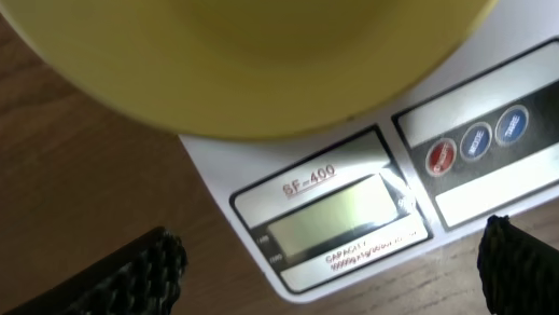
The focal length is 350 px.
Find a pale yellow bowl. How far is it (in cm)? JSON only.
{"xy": [243, 32], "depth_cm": 11.6}
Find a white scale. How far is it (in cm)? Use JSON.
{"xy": [344, 200], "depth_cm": 14.1}
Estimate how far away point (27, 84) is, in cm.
16.4
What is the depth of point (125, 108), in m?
0.073
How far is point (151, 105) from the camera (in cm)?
7.7
